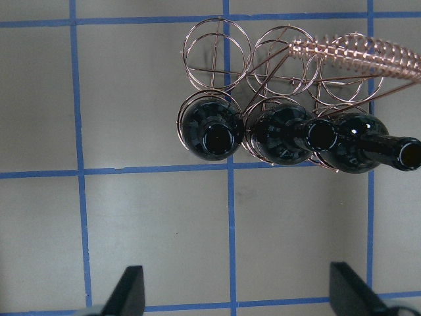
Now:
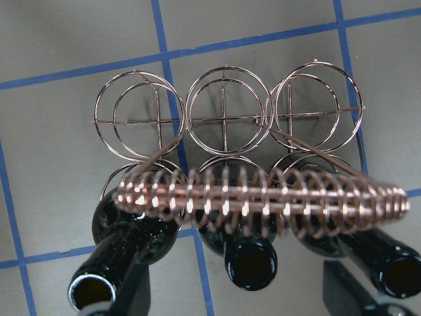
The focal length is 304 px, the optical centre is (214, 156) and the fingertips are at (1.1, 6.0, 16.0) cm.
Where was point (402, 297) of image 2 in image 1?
[409, 169]
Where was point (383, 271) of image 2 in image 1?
[399, 154]
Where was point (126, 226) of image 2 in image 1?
[214, 120]
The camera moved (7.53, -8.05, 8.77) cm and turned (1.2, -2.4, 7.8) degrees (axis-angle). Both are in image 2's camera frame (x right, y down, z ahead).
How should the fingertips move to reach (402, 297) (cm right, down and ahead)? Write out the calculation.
Match in image 1: (409, 169)
Lens distortion: small
Corrected for the turn = (409, 169) rotated by (-1.2, 2.4, -7.8) degrees = (428, 148)
Shift in y = 148 - 297 = -149 px
Pixels from centre = 148 - 156 = -8 px
Depth = (focal length * move down - pixels from centre * move ahead) / shift = (304 * (-8.05) - (-8) * 8.77) / (-149) = (-2447.2 - (-70.16)) / (-149) = -2377.04 / (-149) = 16.0 cm
Right of the camera = (x - centre x) * depth / focal length = (402 - 214) * 16.0 / 304 = 9.9 cm
Down from the camera = (y - centre y) * depth / focal length = (297 - 156) * 16.0 / 304 = 7.4 cm
Offset = (right, down, depth) - fingertips = (9.9, 7.4, 16.0) - (1.1, 6.0, 16.0) = (8.8, 1.4, 0.0) cm
Would the fingertips close on that exact spot? no
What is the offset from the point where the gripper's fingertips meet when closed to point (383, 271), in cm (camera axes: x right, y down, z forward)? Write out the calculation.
Match in image 1: (399, 154)
Lens distortion: small
Corrected for the turn = (399, 154) rotated by (-1.2, 2.4, -7.8) degrees = (415, 134)
Shift in y = 134 - 271 = -137 px
Pixels from centre = 134 - 156 = -22 px
Depth = (focal length * move down - pixels from centre * move ahead) / shift = (304 * (-8.05) - (-22) * 8.77) / (-137) = (-2447.2 - (-192.94)) / (-137) = -2254.26 / (-137) = 16.5 cm
Right of the camera = (x - centre x) * depth / focal length = (383 - 214) * 16.5 / 304 = 9.2 cm
Down from the camera = (y - centre y) * depth / focal length = (271 - 156) * 16.5 / 304 = 6.2 cm
Offset = (right, down, depth) - fingertips = (9.2, 6.2, 16.5) - (1.1, 6.0, 16.0) = (8.1, 0.2, 0.5) cm
Would the fingertips close on that exact spot? no
